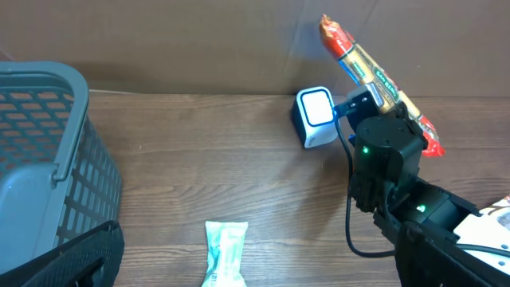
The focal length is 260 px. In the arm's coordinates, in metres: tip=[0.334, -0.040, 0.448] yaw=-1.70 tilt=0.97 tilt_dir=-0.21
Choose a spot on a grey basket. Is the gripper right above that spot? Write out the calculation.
Grey basket: at (60, 186)
Where the gripper would land: (228, 277)
Error right in the picture ≈ -0.202 m
Error up in the picture ≈ 0.083 m
Picture right, in the arm's axes = (cos(yaw), sin(yaw)) = (cos(-1.70), sin(-1.70)) = (-0.129, -0.992)
Picture up, in the arm's axes = (-sin(yaw), cos(yaw)) = (0.992, -0.129)
Move = error right × picture right + error up × picture up = -0.202 × (-0.129, -0.992) + 0.083 × (0.992, -0.129) = (0.108, 0.190) m
New position = tip + move = (0.334, -0.040) + (0.108, 0.190) = (0.442, 0.150) m
Length of the move = √(0.108² + 0.190²) = 0.219 m
Lined up (within 0.02 m)? 0.219 ≥ 0.02, so no
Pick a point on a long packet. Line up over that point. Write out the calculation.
Long packet: at (356, 62)
Where the gripper would land: (228, 277)
Error right in the picture ≈ 0.190 m
Error up in the picture ≈ 0.316 m
Picture right, in the arm's axes = (cos(yaw), sin(yaw)) = (cos(-1.70), sin(-1.70)) = (-0.129, -0.992)
Picture up, in the arm's axes = (-sin(yaw), cos(yaw)) = (0.992, -0.129)
Move = error right × picture right + error up × picture up = 0.190 × (-0.129, -0.992) + 0.316 × (0.992, -0.129) = (0.289, -0.229) m
New position = tip + move = (0.334, -0.040) + (0.289, -0.229) = (0.623, -0.269) m
Length of the move = √(0.289² + (-0.229)²) = 0.369 m
Lined up already (within 0.02 m)? 0.369 ≥ 0.02, so no
